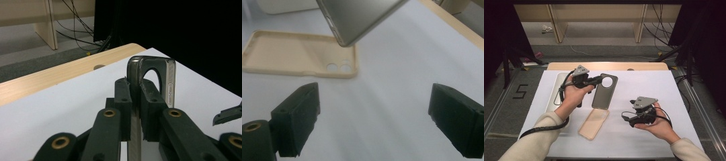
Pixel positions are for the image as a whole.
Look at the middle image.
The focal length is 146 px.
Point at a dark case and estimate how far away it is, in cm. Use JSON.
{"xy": [360, 16], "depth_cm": 14.7}
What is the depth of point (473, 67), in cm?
27.8
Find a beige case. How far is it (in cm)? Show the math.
Location: (296, 55)
Edges: (242, 50), (356, 58)
Apparent span = √((356 - 242)² + (58 - 50)²) = 114 px
Physical span ≈ 16.5 cm
Depth = focal length · physical span / apparent span = 146 · 16.5 / 114 = 21.1 cm
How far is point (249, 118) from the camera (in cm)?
16.5
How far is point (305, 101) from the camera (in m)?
0.078
